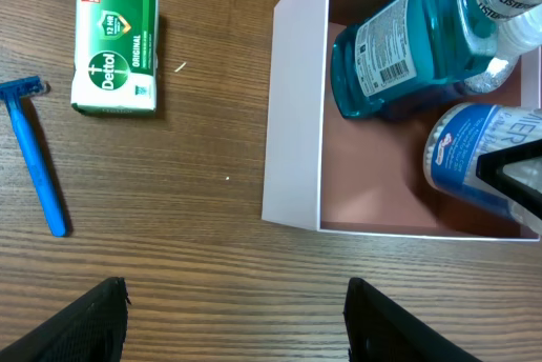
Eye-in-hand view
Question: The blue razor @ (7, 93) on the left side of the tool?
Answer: Yes

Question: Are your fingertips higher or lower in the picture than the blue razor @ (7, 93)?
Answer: Lower

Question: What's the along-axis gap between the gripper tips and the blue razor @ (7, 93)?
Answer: Approximately 6 inches

